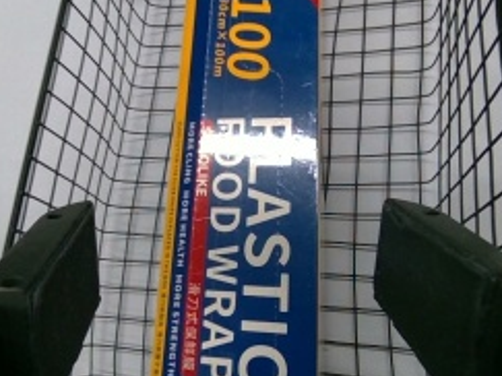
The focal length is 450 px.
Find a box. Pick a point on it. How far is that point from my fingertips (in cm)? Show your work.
Where the fingertips would meet: at (235, 224), depth ≈ 11.2 cm
Box: at (248, 207), depth ≈ 14.3 cm
Forward = object depth − fingertip depth = 14.3 − 11.2 = 3.1 cm
Right of the fingertips ≈ 0.7 cm
Down from the fingertips ≈ -0.3 cm
Straight-line distance = √(forward² + right² + down²) = √(3.1² + 0.7² + (-0.3)²) = 3.2 cm
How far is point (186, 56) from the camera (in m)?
0.167
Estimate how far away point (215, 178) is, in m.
0.149
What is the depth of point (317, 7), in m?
0.157
